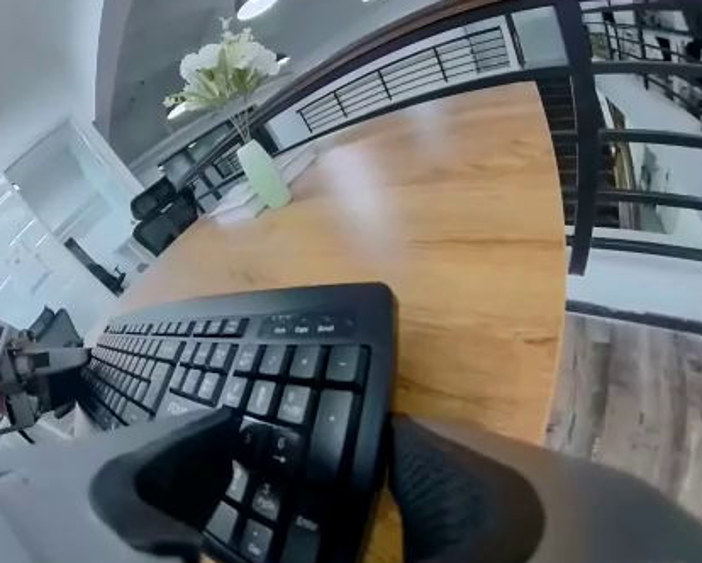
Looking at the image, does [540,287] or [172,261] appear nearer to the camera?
[540,287]

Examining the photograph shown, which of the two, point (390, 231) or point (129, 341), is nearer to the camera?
point (129, 341)

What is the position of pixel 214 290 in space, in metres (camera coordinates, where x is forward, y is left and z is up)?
(0.329, 0.193, -0.013)

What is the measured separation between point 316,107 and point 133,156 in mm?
4849

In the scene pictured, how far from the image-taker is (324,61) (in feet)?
2.365

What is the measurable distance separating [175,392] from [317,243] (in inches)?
8.72

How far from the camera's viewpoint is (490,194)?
0.230 meters

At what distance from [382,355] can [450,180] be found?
0.250 meters

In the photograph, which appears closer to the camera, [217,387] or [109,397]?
[217,387]

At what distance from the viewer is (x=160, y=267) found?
0.614 m

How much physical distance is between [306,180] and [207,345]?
18.45 inches

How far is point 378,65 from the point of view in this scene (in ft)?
17.034

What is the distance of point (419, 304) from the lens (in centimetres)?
17.7

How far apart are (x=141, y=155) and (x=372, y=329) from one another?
6216 millimetres

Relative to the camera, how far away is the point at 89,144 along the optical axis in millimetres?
1694

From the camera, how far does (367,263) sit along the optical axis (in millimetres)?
232

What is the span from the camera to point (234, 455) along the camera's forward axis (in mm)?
81

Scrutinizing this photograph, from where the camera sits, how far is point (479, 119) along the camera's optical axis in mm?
383

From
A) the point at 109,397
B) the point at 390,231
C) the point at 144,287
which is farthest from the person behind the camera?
the point at 144,287

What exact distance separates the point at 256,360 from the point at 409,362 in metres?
0.089

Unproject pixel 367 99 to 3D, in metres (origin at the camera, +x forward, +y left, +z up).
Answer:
(5.749, -0.535, 4.597)

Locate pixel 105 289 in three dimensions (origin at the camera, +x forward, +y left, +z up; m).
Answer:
(1.974, 2.578, -0.072)

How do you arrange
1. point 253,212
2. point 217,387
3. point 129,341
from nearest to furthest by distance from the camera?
point 217,387
point 129,341
point 253,212
